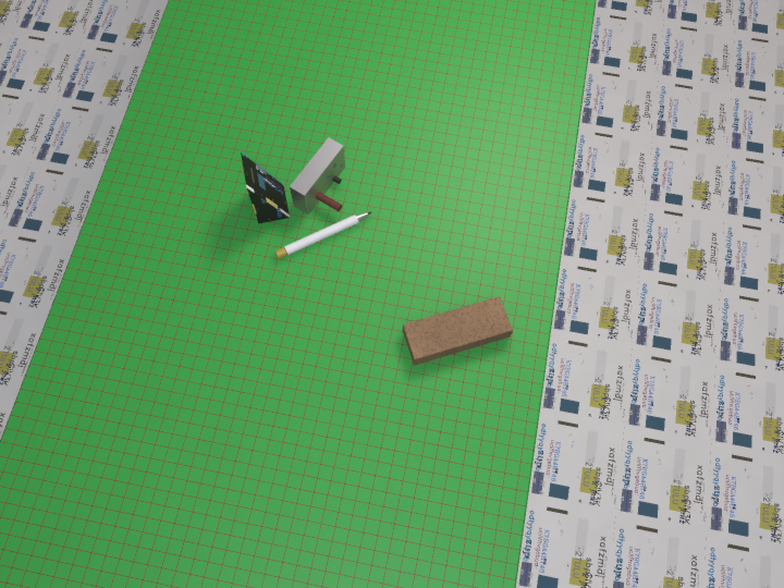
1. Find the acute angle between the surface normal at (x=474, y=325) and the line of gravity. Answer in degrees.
0 deg
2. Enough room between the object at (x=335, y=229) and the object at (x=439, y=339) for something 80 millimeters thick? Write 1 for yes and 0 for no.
1
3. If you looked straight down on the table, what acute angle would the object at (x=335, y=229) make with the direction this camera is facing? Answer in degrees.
63 deg
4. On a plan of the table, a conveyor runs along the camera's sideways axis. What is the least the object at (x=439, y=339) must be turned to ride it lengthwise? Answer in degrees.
17 deg
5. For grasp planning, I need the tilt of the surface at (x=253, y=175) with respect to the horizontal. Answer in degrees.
67 deg
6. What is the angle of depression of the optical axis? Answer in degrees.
68 deg
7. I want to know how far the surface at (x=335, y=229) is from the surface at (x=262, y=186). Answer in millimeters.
105 millimeters
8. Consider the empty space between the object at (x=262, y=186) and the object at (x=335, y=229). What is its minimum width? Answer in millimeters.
38 millimeters
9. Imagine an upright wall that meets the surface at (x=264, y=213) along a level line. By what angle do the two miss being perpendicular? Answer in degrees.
90 deg
